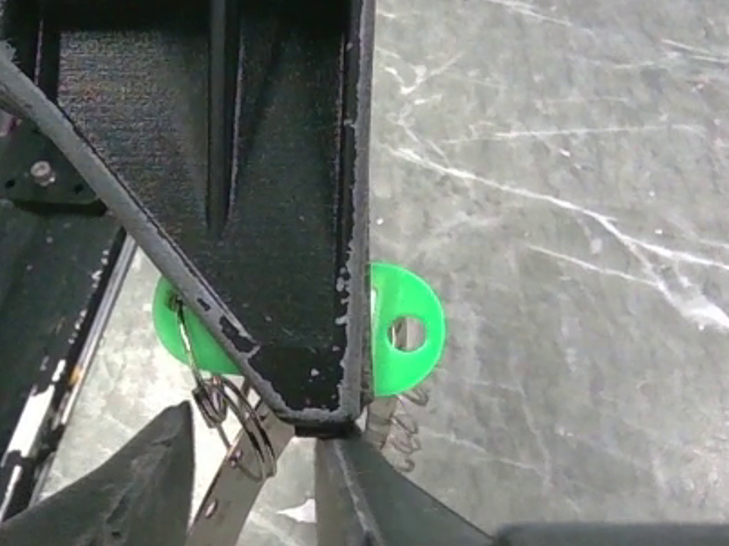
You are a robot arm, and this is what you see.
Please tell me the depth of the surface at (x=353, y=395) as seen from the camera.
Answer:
roughly 12.2 cm
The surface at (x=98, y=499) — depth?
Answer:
roughly 9.2 cm
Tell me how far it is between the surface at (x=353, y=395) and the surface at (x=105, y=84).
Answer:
roughly 6.6 cm
